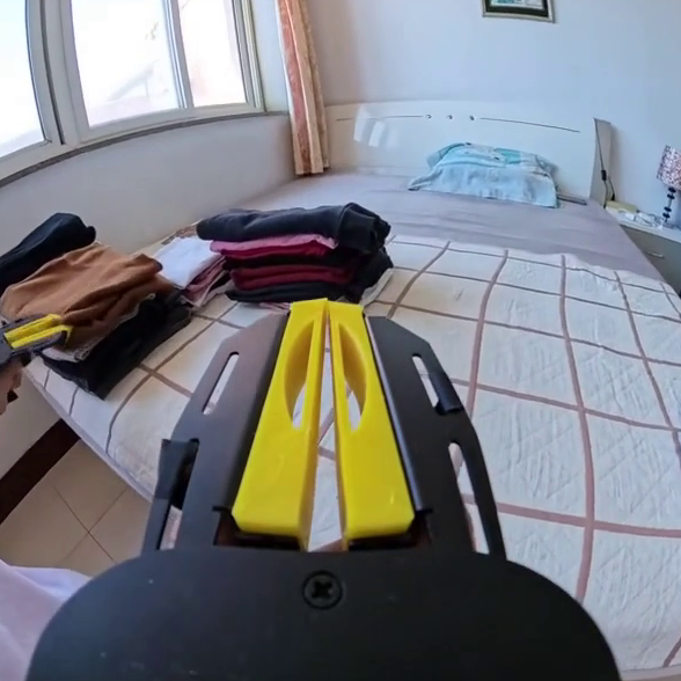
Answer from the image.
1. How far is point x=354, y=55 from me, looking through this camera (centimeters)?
177.7 centimeters.
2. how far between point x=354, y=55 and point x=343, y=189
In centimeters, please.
116.0 centimeters.
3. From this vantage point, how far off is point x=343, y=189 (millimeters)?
1751 millimeters.
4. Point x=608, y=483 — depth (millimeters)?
320 millimeters.
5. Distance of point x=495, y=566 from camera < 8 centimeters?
Yep.
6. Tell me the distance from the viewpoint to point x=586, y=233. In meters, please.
1.074 meters.
